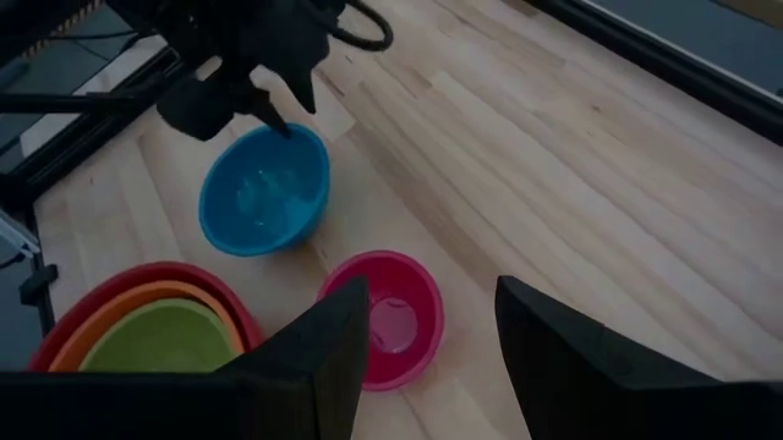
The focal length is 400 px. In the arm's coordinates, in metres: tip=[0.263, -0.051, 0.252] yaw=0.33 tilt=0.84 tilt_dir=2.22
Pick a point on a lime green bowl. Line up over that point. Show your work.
Lime green bowl: pixel (169, 337)
Spot straight below the gripper: (505, 363)
Offset right in the picture: about -0.297 m
Offset up in the picture: about 0.024 m
Picture right, in the arm's axes = (cos(yaw), sin(yaw)) = (cos(0.33), sin(0.33)) = (0.946, 0.324)
Picture up, in the arm's axes = (-sin(yaw), cos(yaw)) = (-0.324, 0.946)
Move = offset right * picture right + offset up * picture up = -0.297 * (0.946, 0.324) + 0.024 * (-0.324, 0.946) = (-0.289, -0.074) m
Target = tip + move = (0.263, -0.051) + (-0.289, -0.074) = (-0.026, -0.125) m
Distance to move = sqrt((-0.289)^2 + (-0.074)^2) = 0.298 m
Lined up before the move (within 0.02 m)? 0.298 >= 0.02, so no
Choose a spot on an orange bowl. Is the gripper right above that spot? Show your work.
Orange bowl: pixel (155, 291)
Spot straight below the gripper: (505, 363)
Offset right in the picture: about -0.287 m
Offset up in the picture: about 0.059 m
Picture right, in the arm's axes = (cos(yaw), sin(yaw)) = (cos(0.33), sin(0.33)) = (0.946, 0.324)
Picture up, in the arm's axes = (-sin(yaw), cos(yaw)) = (-0.324, 0.946)
Move = offset right * picture right + offset up * picture up = -0.287 * (0.946, 0.324) + 0.059 * (-0.324, 0.946) = (-0.291, -0.037) m
Target = tip + move = (0.263, -0.051) + (-0.291, -0.037) = (-0.028, -0.088) m
Distance to move = sqrt((-0.291)^2 + (-0.037)^2) = 0.293 m
Lined up (within 0.02 m)? 0.293 >= 0.02, so no
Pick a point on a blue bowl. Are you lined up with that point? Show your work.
Blue bowl: pixel (264, 190)
Spot straight below the gripper: (505, 363)
Offset right in the picture: about -0.249 m
Offset up in the picture: about 0.195 m
Picture right, in the arm's axes = (cos(yaw), sin(yaw)) = (cos(0.33), sin(0.33)) = (0.946, 0.324)
Picture up, in the arm's axes = (-sin(yaw), cos(yaw)) = (-0.324, 0.946)
Move = offset right * picture right + offset up * picture up = -0.249 * (0.946, 0.324) + 0.195 * (-0.324, 0.946) = (-0.299, 0.104) m
Target = tip + move = (0.263, -0.051) + (-0.299, 0.104) = (-0.036, 0.053) m
Distance to move = sqrt((-0.299)^2 + 0.104^2) = 0.317 m
Lined up (within 0.02 m)? 0.317 >= 0.02, so no
